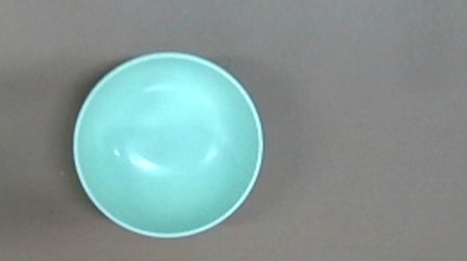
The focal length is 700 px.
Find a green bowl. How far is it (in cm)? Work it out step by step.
Pixel: (169, 133)
Edges: (74, 145), (262, 145)
Span in pixels = 262 - 74 = 188 px
True span: about 13.9 cm
Depth = focal length * true span / span in pixels = 700 * 13.9 / 188 = 51.8 cm
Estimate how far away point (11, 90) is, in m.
0.531
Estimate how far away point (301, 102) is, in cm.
53.5
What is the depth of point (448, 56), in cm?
52.3
